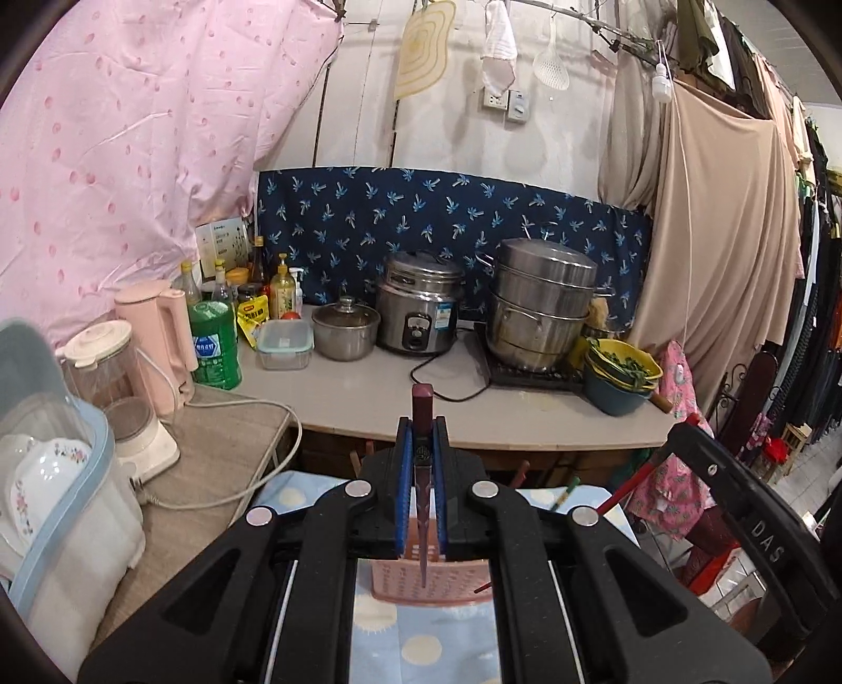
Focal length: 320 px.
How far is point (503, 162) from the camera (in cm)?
101.8
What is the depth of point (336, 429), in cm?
61.1
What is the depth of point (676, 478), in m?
0.72
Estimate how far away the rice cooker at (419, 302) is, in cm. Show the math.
Actual size ~ 22.3 cm
Endpoints: (376, 296), (457, 308)
Size in pixels = sqrt((457 - 376)**2 + (308 - 296)**2) = 82 px
Distance = focal length * actual size / size in pixels = 320 * 22.3 / 82 = 87.0 cm
